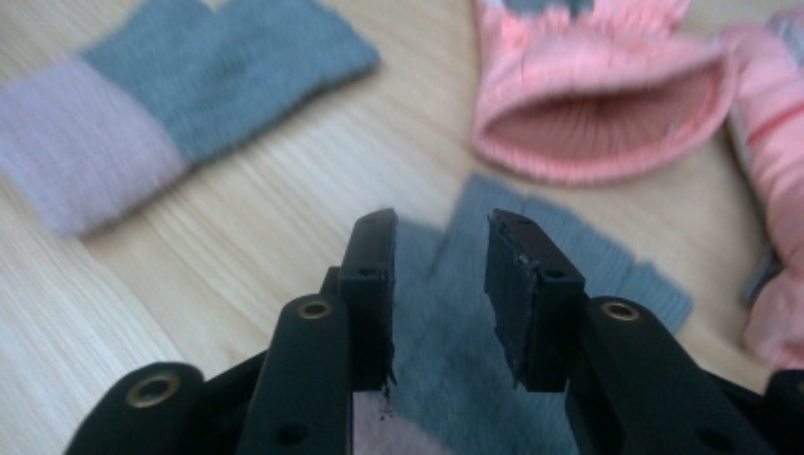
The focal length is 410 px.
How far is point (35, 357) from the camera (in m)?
0.139
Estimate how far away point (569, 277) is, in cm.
7.3
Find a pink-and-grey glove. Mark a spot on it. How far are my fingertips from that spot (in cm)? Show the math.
Where the fingertips would meet: at (433, 251), depth: about 11.2 cm
Pink-and-grey glove: at (560, 59), depth: about 14.6 cm
Forward = object depth - fingertip depth = 14.6 - 11.2 = 3.4 cm
Right of the fingertips: about 4.8 cm
Down from the fingertips: about -6.6 cm
Distance = sqrt(forward^2 + right^2 + down^2) = sqrt(3.4^2 + 4.8^2 + (-6.6)^2) = 8.8 cm
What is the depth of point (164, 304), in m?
0.150
